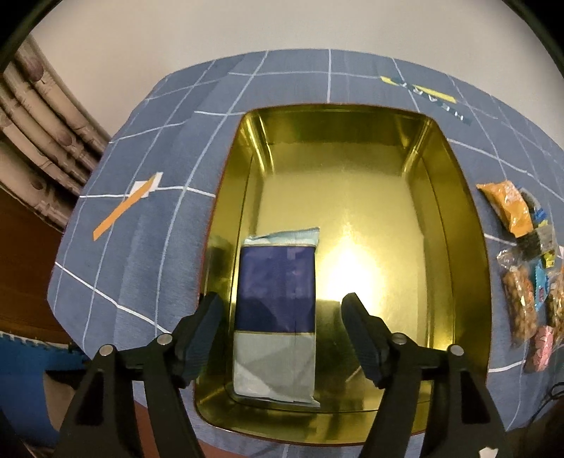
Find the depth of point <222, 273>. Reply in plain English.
From where the picture was taken, point <222, 273> is about 13.9 cm away.
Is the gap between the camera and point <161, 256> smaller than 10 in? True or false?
true
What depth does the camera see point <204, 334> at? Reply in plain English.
From where the picture was taken, point <204, 334> is about 8.6 cm away.
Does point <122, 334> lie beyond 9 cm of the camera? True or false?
true
